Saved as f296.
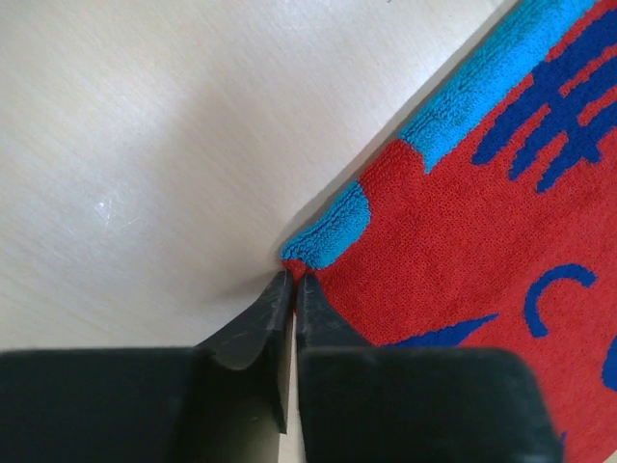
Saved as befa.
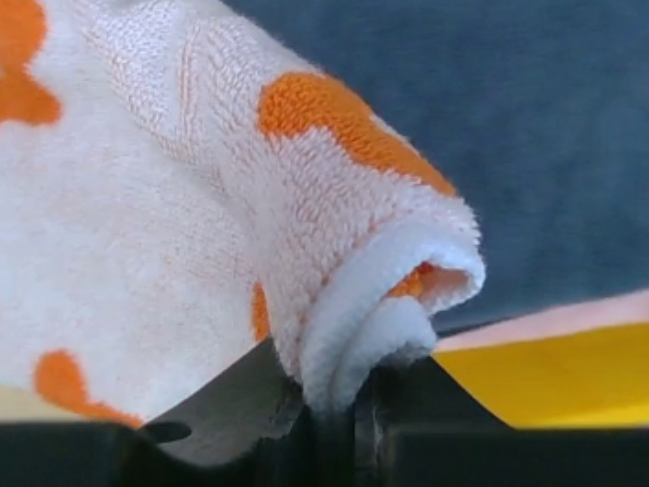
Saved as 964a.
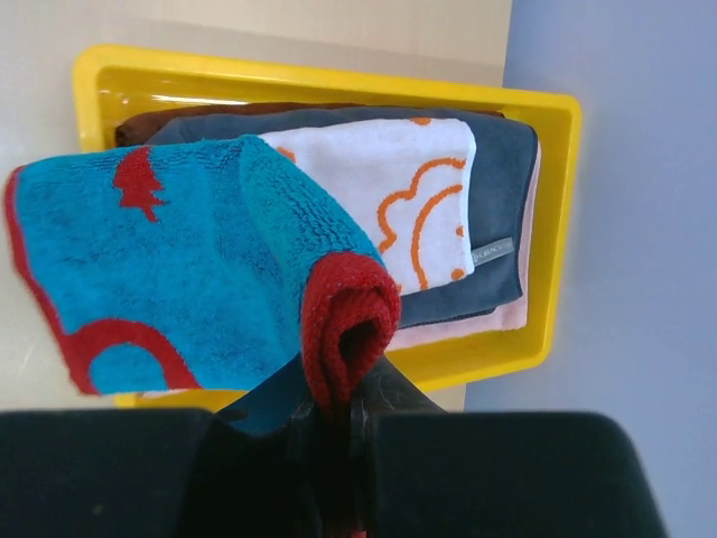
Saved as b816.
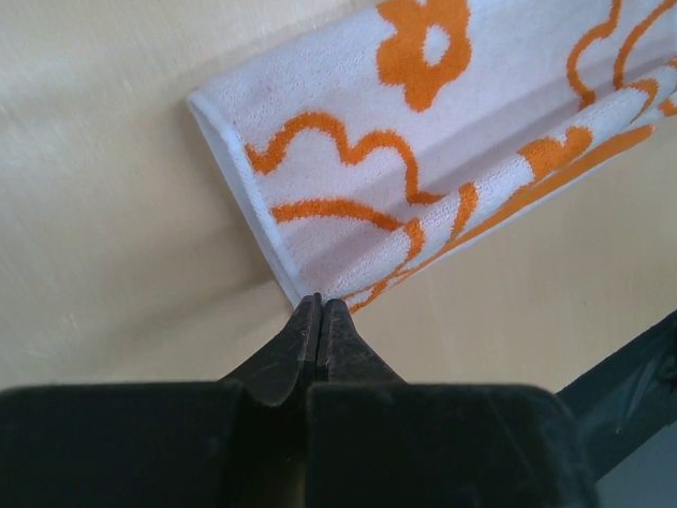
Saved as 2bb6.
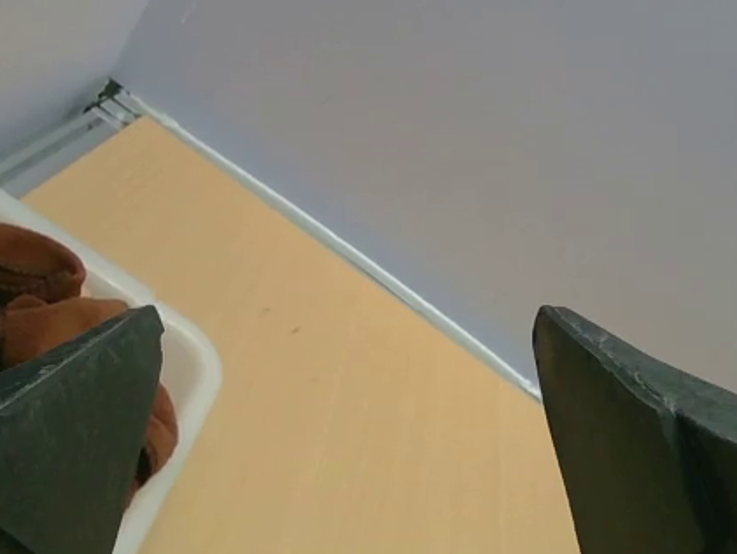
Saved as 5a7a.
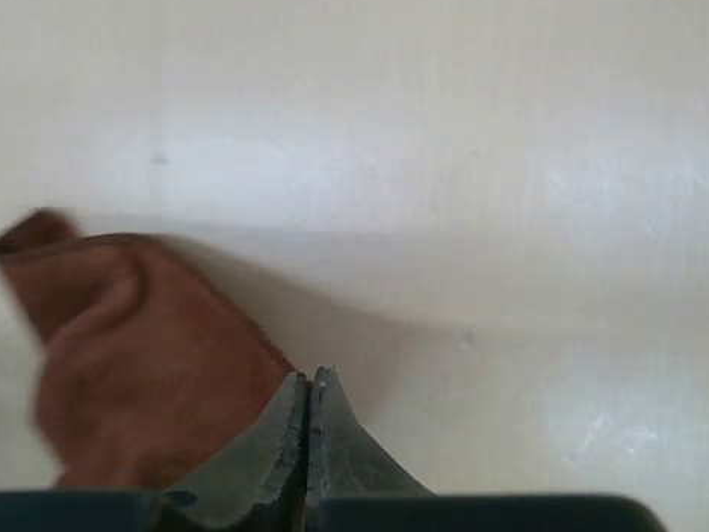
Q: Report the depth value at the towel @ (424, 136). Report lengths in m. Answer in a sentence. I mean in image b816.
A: From the lens, the towel @ (424, 136) is about 0.188 m away.
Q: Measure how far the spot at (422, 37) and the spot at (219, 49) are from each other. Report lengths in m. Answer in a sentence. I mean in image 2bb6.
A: From the spot at (422, 37) to the spot at (219, 49) it is 0.222 m.
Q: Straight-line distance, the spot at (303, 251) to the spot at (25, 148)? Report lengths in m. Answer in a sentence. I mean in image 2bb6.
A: distance from the spot at (303, 251) to the spot at (25, 148) is roughly 0.283 m
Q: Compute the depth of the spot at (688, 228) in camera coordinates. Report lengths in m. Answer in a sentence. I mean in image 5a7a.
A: The spot at (688, 228) lies at roughly 0.218 m from the camera.
